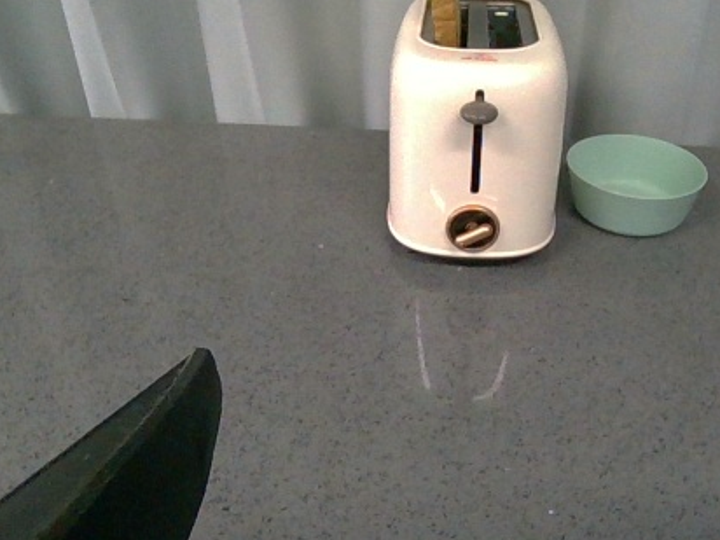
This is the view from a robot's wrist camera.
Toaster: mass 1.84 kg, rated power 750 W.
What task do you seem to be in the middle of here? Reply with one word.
Toasting
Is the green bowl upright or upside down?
Upright
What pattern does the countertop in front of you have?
Fine dark speckles on grey
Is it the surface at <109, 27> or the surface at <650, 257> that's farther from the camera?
surface at <109, 27>
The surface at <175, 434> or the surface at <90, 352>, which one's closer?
surface at <175, 434>
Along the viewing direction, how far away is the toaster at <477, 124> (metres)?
0.449
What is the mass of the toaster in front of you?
The toaster has a mass of 1.84 kg.
